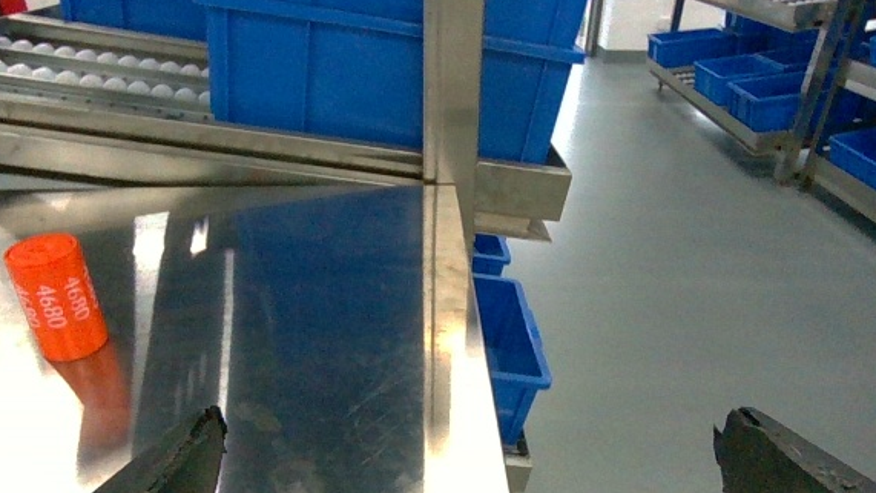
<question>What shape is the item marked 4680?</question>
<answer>A cylinder</answer>
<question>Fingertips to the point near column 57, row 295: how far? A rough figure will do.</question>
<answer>0.41 m</answer>
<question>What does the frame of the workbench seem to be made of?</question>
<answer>Shiny metal</answer>
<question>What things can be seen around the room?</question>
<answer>Blue bins, metal shelves, a worktable, rollers, an orange object</answer>
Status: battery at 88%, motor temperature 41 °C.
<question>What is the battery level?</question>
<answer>The battery is at 88%.</answer>
